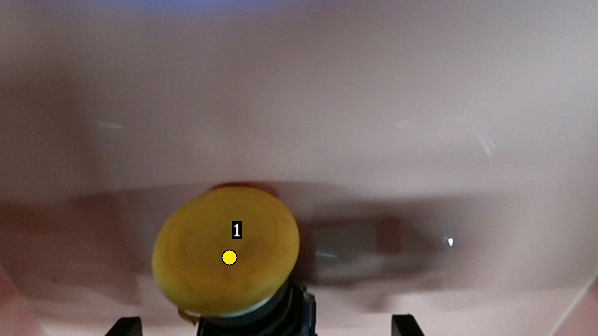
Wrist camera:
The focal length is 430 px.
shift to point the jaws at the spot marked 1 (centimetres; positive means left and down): (0.6, -4.3)
